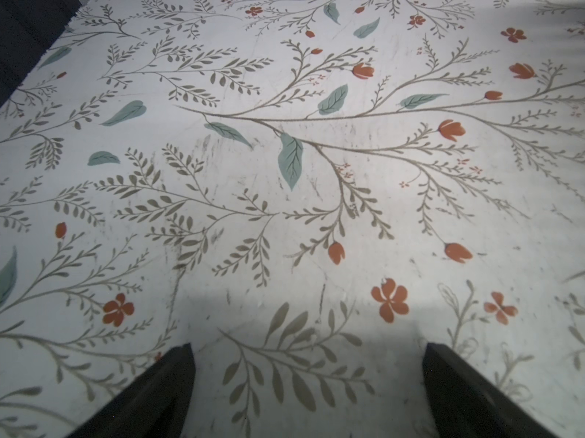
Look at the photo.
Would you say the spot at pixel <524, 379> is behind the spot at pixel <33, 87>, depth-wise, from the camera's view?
No.

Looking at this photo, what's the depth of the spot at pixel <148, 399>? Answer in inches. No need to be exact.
About 3 in.

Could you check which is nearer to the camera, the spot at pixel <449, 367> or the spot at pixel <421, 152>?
The spot at pixel <449, 367>.

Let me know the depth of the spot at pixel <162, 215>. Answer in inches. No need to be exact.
About 6 in.

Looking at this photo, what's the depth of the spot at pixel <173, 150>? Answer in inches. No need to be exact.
About 6 in.

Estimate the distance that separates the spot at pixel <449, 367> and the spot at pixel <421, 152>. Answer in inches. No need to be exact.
About 4 in.

